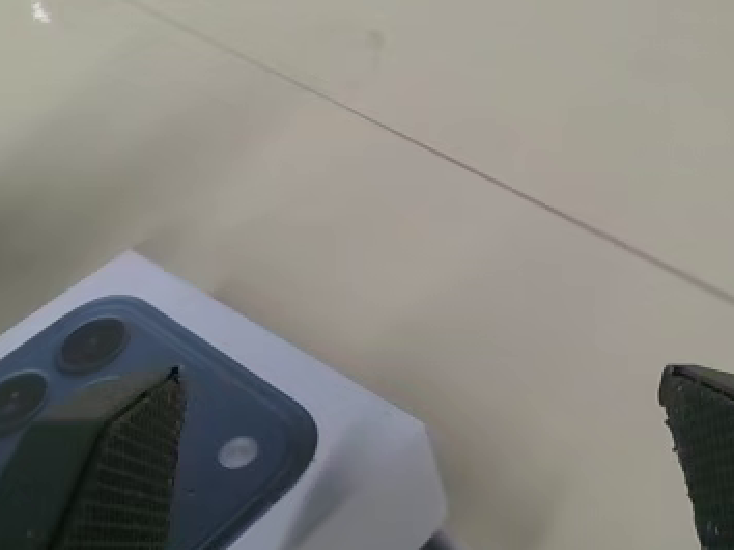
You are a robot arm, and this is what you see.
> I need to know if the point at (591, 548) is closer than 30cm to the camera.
Yes
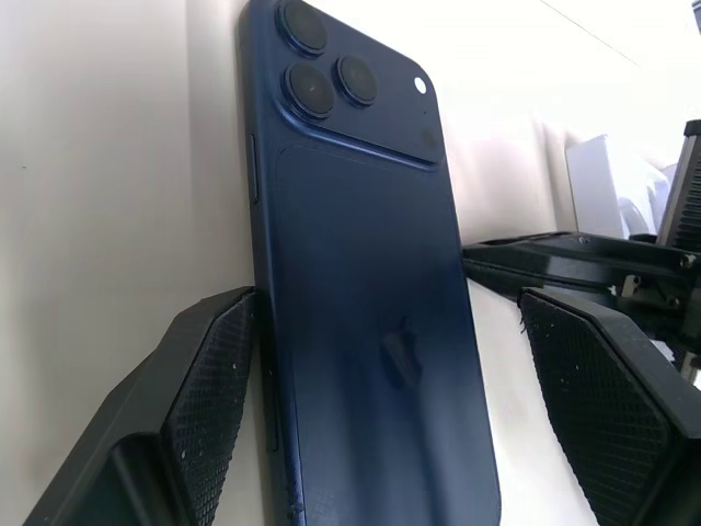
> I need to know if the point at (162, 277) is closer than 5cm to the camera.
No
